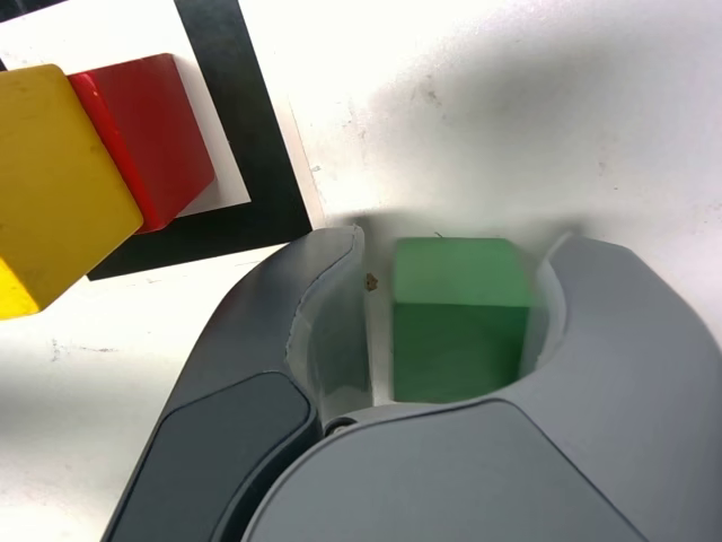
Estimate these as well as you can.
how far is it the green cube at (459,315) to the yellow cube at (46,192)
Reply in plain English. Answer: 0.097 metres
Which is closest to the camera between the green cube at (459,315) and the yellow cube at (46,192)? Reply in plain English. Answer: That would be the yellow cube.
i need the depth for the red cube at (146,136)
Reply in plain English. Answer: 0.114 metres, roughly.
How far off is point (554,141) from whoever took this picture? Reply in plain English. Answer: I'd estimate 0.135 metres.
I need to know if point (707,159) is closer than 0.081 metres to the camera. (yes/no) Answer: no
